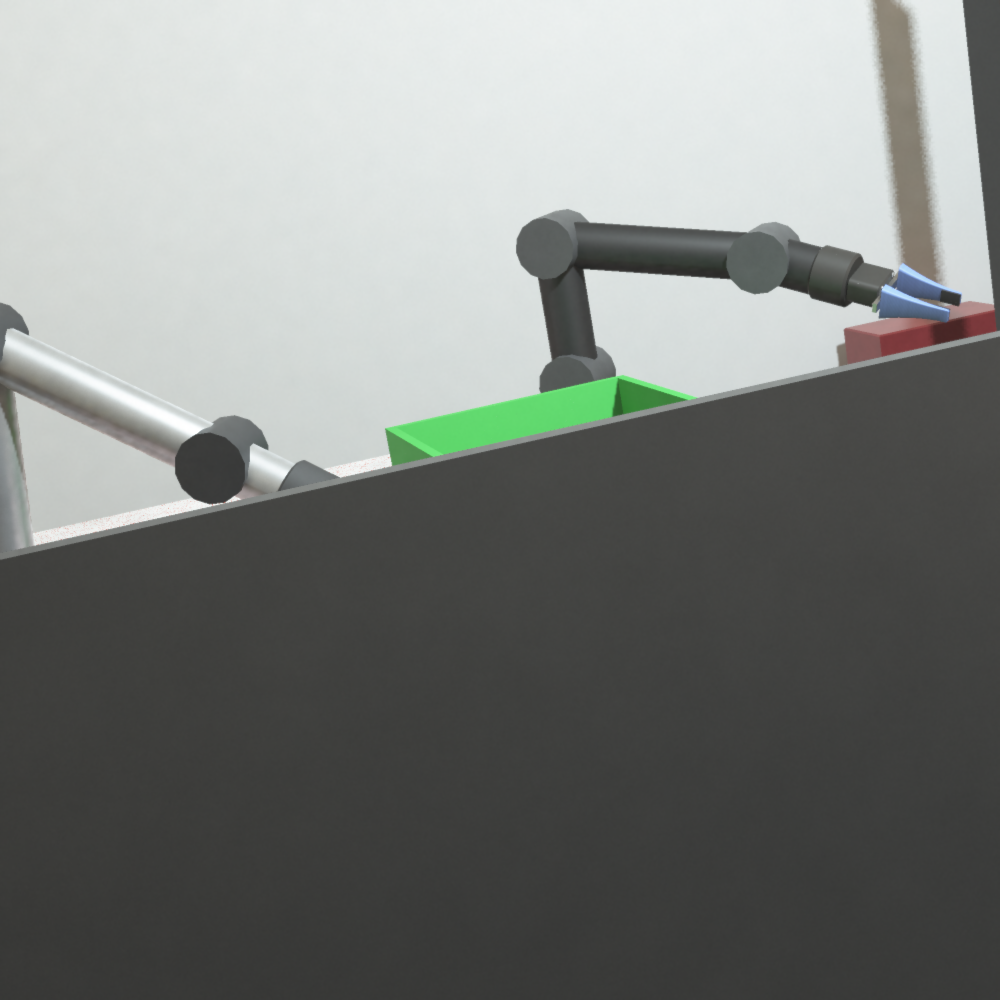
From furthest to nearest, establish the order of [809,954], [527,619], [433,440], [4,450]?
[433,440] → [4,450] → [809,954] → [527,619]

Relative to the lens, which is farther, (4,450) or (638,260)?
(638,260)

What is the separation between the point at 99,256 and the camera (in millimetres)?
4248

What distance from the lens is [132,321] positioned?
4.286m

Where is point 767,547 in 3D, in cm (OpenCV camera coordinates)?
(19.5, 3.5, 129.3)

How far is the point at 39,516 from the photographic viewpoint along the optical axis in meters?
4.392

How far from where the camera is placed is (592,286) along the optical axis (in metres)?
4.294

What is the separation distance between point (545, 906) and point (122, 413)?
65.6 cm

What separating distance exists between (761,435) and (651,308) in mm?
3068

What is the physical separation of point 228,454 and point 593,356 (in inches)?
28.64

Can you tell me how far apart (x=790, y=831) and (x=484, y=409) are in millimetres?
856

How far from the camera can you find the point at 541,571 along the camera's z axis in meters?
1.250

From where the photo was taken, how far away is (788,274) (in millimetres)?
2149

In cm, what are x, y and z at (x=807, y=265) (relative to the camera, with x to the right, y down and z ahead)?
(37.0, -28.2, 213.5)

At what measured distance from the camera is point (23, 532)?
1.720 metres

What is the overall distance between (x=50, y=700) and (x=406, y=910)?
0.297 metres

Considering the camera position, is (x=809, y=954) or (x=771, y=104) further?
(x=771, y=104)

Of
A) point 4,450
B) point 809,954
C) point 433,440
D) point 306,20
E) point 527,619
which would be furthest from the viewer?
point 306,20

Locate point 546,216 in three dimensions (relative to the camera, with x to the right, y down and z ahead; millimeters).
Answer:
(58, -354, 2217)

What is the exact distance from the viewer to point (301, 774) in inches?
48.46

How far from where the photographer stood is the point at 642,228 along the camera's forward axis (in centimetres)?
220.6

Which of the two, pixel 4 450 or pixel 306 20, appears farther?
pixel 306 20

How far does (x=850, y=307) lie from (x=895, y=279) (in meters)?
2.237
